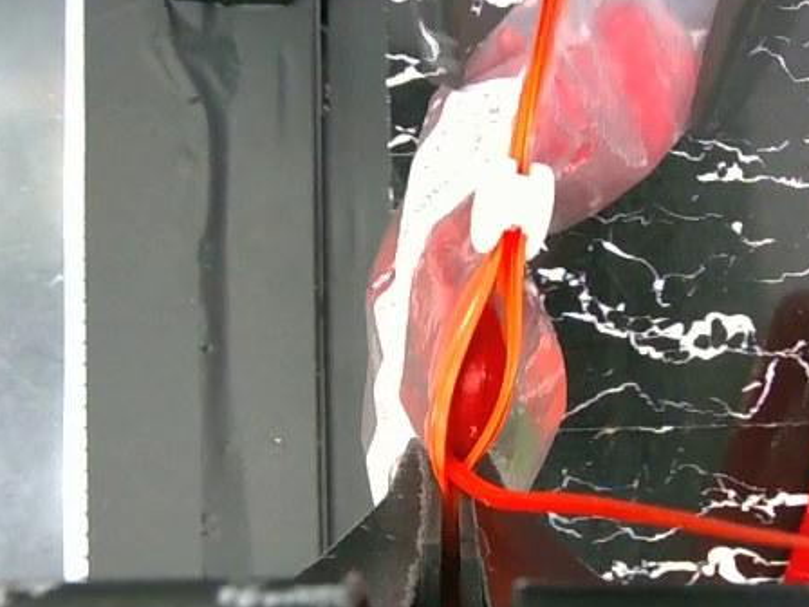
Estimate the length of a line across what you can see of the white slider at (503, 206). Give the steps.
Actual size ≈ 1.4 cm
Opposite edges: (474, 202), (552, 215)
Size in the image = sqrt((552 - 474)^2 + (215 - 202)^2) = 79 px
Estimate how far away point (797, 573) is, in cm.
37.9
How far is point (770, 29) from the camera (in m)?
0.409
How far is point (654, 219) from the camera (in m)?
0.397
